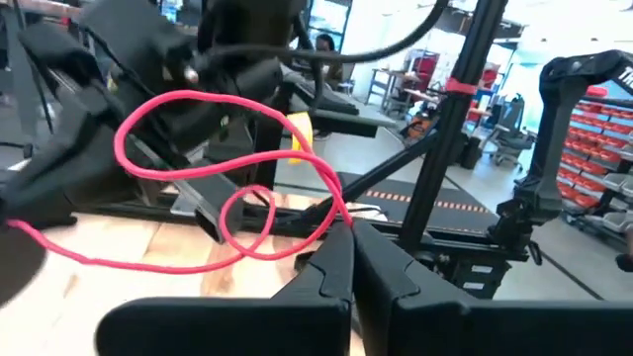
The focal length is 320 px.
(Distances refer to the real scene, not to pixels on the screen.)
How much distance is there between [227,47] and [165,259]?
36.3 cm

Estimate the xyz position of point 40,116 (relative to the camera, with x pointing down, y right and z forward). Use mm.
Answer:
(-465, -1990, 2261)

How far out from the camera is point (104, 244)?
0.465m

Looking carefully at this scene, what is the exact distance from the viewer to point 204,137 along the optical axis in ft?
0.725

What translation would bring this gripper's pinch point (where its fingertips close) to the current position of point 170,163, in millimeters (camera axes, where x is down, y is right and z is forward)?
(-30, -103, 91)

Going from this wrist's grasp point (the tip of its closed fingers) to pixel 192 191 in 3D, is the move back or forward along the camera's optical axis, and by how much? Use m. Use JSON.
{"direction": "forward", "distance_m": 0.074}

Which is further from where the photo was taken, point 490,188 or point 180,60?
point 490,188

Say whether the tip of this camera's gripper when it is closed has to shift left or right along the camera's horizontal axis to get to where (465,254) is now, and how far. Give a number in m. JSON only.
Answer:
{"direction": "right", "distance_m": 0.288}

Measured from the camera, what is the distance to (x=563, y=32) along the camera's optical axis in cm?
451.7

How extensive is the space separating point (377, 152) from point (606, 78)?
145.50 inches

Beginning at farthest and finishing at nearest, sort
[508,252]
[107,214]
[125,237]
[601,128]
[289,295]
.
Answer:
[601,128] → [508,252] → [107,214] → [125,237] → [289,295]

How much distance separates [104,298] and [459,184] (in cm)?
368.3

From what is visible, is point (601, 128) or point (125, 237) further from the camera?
point (601, 128)

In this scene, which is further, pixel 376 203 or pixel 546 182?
pixel 376 203

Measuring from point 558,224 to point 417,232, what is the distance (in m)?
3.230

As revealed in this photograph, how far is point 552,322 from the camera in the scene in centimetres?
3.5

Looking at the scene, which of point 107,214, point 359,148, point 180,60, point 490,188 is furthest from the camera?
point 359,148

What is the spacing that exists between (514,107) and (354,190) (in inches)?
204.45

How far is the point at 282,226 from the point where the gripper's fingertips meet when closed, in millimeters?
486

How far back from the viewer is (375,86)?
5266mm

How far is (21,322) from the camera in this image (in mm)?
332

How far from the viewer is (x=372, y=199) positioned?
2.759 meters

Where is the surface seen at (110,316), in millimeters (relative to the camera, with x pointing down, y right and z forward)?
(15, -23, 34)

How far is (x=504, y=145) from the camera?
482.6cm

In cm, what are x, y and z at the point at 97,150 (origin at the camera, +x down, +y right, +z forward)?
(-1.8, -12.7, 18.3)

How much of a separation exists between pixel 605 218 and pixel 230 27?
3750 millimetres

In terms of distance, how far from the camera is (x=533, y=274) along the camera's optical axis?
212.8 cm
